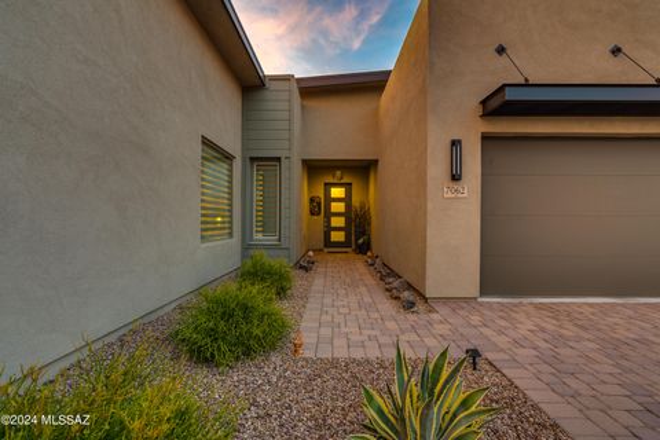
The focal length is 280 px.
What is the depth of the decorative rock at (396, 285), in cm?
438.3
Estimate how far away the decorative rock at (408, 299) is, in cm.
356.4
